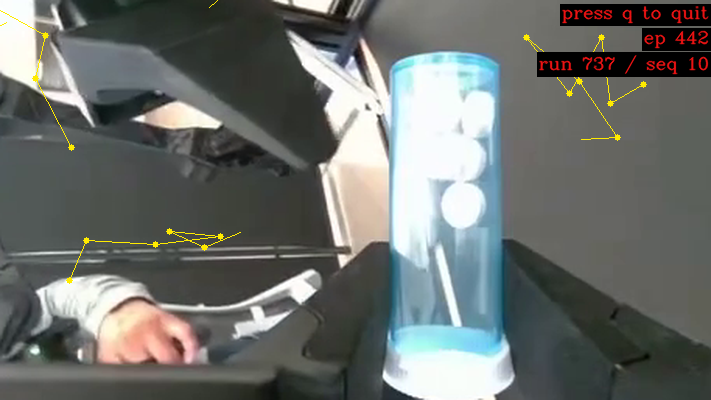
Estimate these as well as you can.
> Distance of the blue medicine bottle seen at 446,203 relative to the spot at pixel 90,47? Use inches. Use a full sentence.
Measured in 3D, the distance from the spot at pixel 90,47 to the blue medicine bottle seen at 446,203 is 4.4 inches.
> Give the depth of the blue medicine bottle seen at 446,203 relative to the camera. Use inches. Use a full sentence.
The blue medicine bottle seen at 446,203 has a depth from the camera of 3.7 inches.
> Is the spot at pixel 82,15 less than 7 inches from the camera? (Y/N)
Y
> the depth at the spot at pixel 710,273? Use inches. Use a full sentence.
The camera is separated from the spot at pixel 710,273 by 9.5 inches.
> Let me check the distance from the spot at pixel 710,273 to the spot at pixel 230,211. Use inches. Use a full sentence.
distance from the spot at pixel 710,273 to the spot at pixel 230,211 is roughly 86.1 inches
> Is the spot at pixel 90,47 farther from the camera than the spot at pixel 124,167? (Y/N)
N
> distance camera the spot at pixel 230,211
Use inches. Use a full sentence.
From the viewpoint of this photo, the spot at pixel 230,211 is 90.6 inches away.
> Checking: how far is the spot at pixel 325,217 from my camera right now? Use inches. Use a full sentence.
The estimated depth of the spot at pixel 325,217 from the camera is 96.5 inches.
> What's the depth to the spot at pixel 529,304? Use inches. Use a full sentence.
The spot at pixel 529,304 appears at a camera distance of 3.2 inches.
